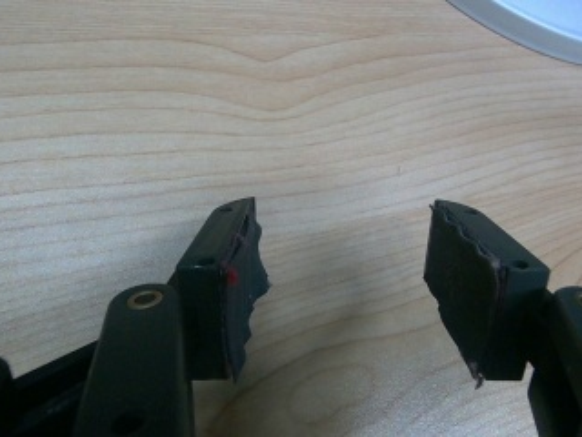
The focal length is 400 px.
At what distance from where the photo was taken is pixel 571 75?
19.9cm

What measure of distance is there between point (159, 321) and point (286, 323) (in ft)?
0.176

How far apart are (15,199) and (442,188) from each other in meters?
0.138

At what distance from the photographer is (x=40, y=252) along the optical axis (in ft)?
0.352

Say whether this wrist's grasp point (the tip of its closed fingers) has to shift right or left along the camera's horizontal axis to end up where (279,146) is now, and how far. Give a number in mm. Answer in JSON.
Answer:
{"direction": "left", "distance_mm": 19}

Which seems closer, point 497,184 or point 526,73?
point 497,184

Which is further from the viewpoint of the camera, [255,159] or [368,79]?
[368,79]

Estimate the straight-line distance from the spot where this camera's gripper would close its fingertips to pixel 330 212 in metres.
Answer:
0.021

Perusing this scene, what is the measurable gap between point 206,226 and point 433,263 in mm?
55

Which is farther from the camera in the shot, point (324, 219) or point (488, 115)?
point (488, 115)

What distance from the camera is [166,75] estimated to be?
14.2cm

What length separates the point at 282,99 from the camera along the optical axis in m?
0.149

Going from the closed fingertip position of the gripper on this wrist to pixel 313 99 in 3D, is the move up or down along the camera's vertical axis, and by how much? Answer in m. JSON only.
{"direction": "up", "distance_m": 0.048}

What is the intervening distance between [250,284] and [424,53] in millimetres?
148

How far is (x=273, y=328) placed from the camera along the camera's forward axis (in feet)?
0.362

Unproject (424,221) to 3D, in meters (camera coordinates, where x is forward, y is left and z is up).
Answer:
(0.138, -0.047, -0.001)

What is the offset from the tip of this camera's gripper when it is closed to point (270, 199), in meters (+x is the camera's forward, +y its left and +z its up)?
(0.018, 0.021, 0.008)

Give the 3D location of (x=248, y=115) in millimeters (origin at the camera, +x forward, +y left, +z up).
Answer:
(142, 15, 37)

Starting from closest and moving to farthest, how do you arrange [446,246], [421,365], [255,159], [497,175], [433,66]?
[446,246], [421,365], [255,159], [497,175], [433,66]

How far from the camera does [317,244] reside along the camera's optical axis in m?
0.125

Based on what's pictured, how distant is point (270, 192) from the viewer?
0.130 metres

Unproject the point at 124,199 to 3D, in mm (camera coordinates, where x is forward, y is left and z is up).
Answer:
(119, 49, 6)

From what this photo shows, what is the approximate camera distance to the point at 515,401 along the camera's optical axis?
11.4 centimetres

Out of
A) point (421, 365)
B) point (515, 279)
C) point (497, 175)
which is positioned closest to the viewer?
point (515, 279)

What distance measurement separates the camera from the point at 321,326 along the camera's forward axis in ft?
0.372

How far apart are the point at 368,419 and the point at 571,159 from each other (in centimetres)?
14.7

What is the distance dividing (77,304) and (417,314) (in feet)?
0.315
